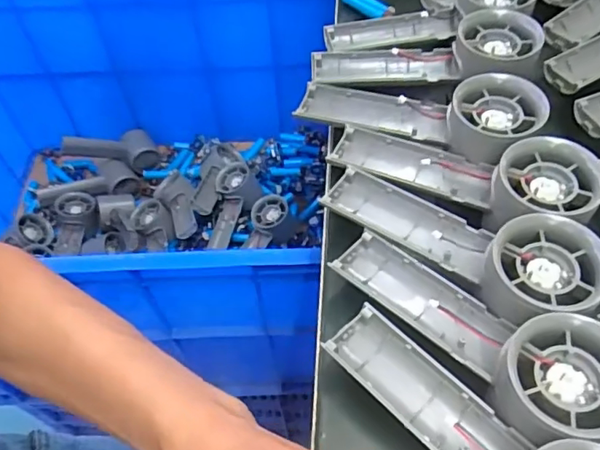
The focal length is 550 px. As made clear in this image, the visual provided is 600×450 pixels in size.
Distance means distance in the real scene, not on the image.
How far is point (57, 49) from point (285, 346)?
549 millimetres

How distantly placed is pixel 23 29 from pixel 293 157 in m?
0.42

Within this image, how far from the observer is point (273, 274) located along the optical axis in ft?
1.65

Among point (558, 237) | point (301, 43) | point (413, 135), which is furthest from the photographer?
point (301, 43)

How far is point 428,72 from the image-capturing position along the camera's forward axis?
0.40 meters

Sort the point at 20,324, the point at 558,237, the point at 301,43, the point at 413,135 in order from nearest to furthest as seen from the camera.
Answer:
1. the point at 558,237
2. the point at 20,324
3. the point at 413,135
4. the point at 301,43

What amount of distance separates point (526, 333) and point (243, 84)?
2.296 ft

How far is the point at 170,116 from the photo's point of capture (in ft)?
2.99

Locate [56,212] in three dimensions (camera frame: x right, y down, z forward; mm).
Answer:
(-367, -18, 840)

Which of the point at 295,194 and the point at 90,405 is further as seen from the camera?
the point at 295,194

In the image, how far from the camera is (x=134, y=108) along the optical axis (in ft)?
2.95

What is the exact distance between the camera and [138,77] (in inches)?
33.50

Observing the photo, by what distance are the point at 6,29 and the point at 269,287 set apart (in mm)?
560

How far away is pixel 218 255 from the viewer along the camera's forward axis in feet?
1.53

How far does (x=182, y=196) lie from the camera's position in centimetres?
81.8

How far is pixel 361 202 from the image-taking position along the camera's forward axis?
33.7 centimetres

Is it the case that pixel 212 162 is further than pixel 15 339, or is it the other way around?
pixel 212 162

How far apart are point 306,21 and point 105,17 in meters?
0.28

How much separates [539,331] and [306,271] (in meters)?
0.27

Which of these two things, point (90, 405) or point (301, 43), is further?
point (301, 43)

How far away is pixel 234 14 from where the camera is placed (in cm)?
77.1

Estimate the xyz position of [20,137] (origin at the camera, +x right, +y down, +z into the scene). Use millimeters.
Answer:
(-451, -140, 906)

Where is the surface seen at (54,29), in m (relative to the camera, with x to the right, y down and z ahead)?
(-0.337, -0.269, 0.777)
